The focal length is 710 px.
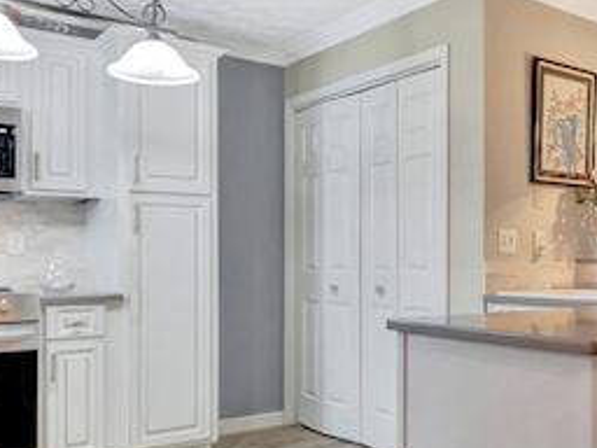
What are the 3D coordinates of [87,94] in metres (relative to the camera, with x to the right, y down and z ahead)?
(-1.02, -0.64, 4.04)

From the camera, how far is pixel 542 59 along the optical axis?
11.0 ft

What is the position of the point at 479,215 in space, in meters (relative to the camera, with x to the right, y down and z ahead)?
(0.84, -0.04, 3.21)

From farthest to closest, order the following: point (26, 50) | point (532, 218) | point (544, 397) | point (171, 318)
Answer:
point (171, 318) → point (532, 218) → point (26, 50) → point (544, 397)

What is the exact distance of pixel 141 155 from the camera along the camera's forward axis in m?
3.92

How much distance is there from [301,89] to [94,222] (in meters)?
1.46

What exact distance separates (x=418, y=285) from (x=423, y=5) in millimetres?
1400

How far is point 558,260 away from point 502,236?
395 millimetres

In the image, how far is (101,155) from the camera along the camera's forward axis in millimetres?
4032

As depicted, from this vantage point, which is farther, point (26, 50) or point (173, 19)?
point (173, 19)

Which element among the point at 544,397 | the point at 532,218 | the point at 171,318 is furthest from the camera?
the point at 171,318

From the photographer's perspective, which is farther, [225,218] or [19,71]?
[225,218]

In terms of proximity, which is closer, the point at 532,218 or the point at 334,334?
the point at 532,218

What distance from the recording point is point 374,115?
4002mm

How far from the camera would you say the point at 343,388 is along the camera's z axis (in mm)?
4185

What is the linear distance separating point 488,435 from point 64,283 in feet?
9.53

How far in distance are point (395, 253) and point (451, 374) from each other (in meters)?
2.19

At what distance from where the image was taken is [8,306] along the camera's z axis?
3508 millimetres

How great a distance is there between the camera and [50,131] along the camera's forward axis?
3.94 meters

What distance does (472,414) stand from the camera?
1540 millimetres

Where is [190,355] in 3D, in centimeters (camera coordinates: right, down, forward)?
(-54, 71, 397)

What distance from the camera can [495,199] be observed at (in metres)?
3.21

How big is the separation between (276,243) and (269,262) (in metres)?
0.13
